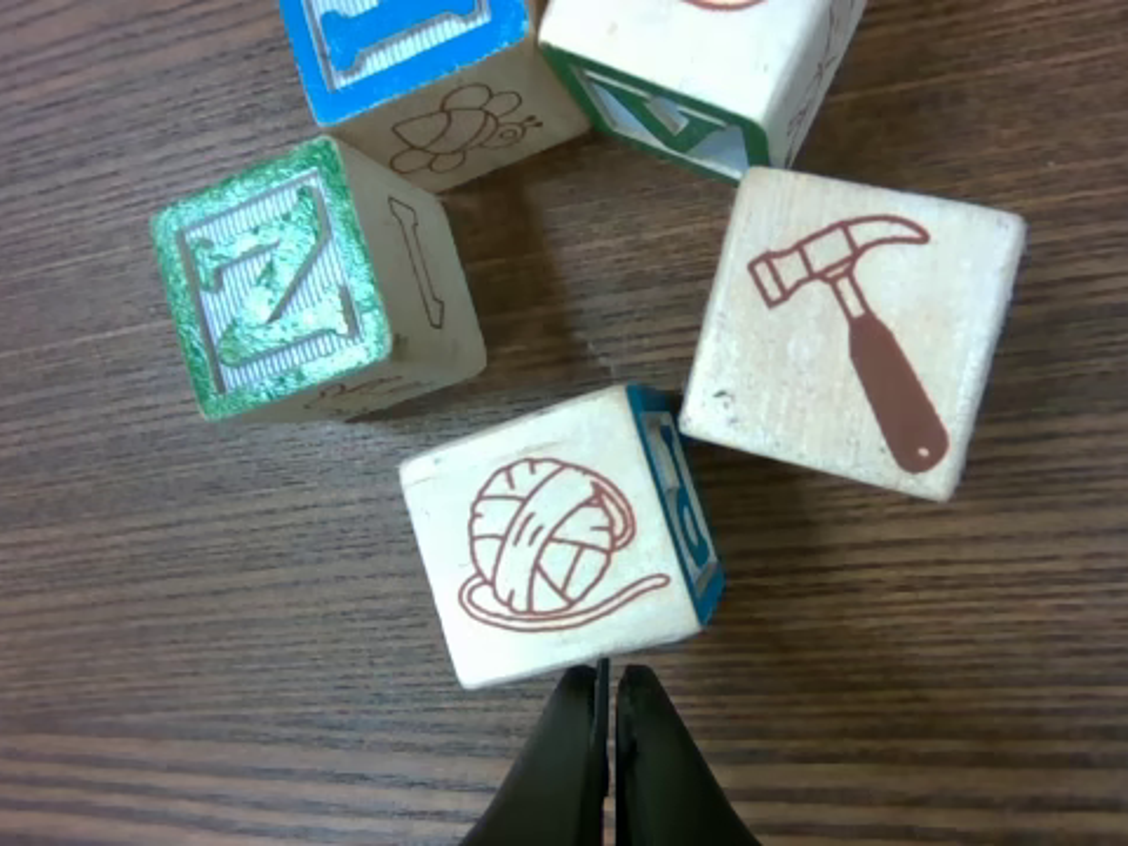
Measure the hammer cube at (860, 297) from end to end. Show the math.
Actual span ≈ 3.0 cm
Endpoints: (815, 469), (888, 192)
Span in the image = √((888 - 815)² + (469 - 192)²) = 286 px
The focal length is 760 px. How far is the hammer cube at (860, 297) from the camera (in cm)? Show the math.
Depth = focal length × actual span / span in the image = 760 × 3.0 / 286 = 8.0 cm
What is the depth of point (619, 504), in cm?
8.6
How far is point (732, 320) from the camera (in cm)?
8.2
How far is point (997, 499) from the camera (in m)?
0.104
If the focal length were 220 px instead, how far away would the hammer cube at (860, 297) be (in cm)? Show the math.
Depth = focal length × actual span / span in the image = 220 × 3.0 / 286 = 2.3 cm
